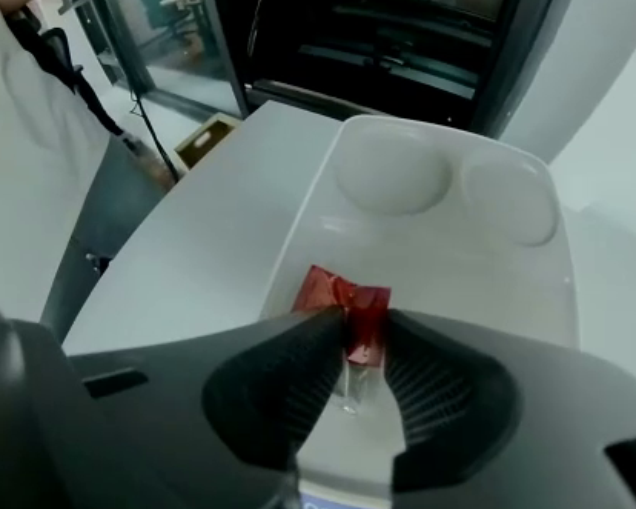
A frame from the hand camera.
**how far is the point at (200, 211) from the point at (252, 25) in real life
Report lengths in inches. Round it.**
I get 34 in.

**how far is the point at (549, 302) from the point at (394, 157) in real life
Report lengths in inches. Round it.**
I get 6 in.

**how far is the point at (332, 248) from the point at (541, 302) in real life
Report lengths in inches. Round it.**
I get 5 in.

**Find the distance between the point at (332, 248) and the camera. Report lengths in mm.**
141 mm.

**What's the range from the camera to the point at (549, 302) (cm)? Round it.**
11 cm or so.

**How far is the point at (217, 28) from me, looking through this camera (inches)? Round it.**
About 22 in from the camera.

